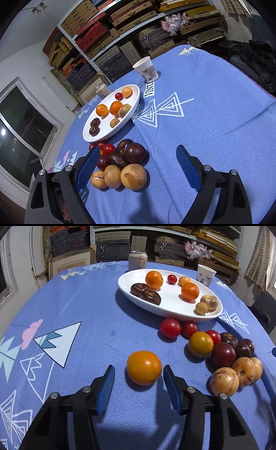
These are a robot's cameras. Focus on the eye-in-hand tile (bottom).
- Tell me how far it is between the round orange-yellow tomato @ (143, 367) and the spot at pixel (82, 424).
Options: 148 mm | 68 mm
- 68 mm
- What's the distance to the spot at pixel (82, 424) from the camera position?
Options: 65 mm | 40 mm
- 40 mm
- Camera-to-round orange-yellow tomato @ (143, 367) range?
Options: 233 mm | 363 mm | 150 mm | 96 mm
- 96 mm
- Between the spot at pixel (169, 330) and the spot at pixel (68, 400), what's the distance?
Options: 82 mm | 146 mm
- 146 mm
